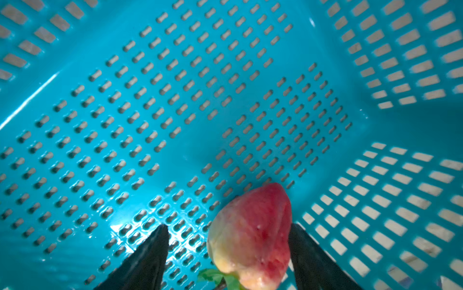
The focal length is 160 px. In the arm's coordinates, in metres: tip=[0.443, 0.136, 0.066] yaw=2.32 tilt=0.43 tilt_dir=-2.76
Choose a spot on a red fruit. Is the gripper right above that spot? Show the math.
Red fruit: at (248, 248)
Spot straight below the gripper: (223, 223)
Error right in the image ≈ 0.013 m
Error up in the image ≈ -0.008 m
Image right, in the arm's axes = (cos(yaw), sin(yaw)) = (cos(2.32), sin(2.32)) = (-0.681, 0.732)
Image up, in the arm's axes = (-sin(yaw), cos(yaw)) = (-0.732, -0.681)
Move = error right · image right + error up · image up = 0.013 · (-0.681, 0.732) + (-0.008) · (-0.732, -0.681) = (-0.003, 0.015) m
Target = tip + move = (0.443, 0.136) + (-0.003, 0.015) = (0.440, 0.151) m
Length of the move = √((-0.003)² + 0.015²) = 0.015 m
Lined up (within 0.02 m)? 0.015 < 0.02, so yes
